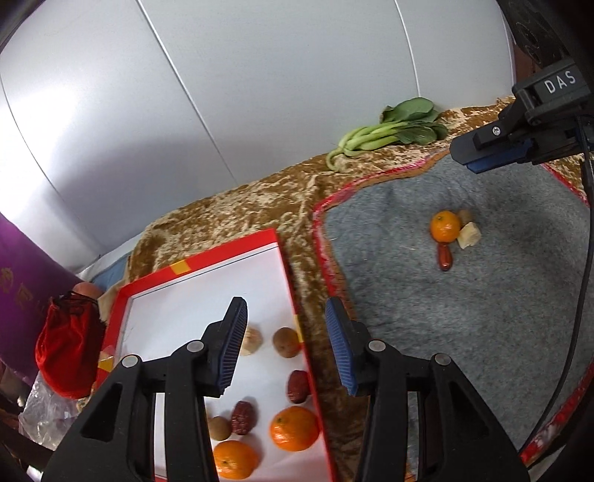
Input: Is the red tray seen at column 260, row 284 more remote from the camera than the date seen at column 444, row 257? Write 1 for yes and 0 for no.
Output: 1
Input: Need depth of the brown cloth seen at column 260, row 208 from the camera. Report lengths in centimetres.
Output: It's 32.9 centimetres away.
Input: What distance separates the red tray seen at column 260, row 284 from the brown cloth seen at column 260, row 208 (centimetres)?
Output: It's about 13.1 centimetres.
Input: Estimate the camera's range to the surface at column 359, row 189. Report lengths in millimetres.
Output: It's about 264 millimetres away.
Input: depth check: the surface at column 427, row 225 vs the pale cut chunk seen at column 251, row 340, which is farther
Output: The more distant is the surface at column 427, row 225.
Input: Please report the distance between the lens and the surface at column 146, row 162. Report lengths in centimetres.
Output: Approximately 33.9 centimetres.
